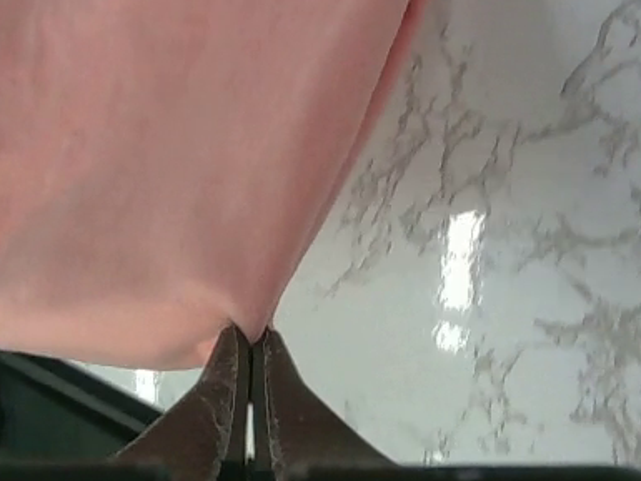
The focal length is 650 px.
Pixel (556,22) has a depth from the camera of 20.2 cm.
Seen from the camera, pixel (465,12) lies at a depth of 21.6 cm.
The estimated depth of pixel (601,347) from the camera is 21.8 cm.
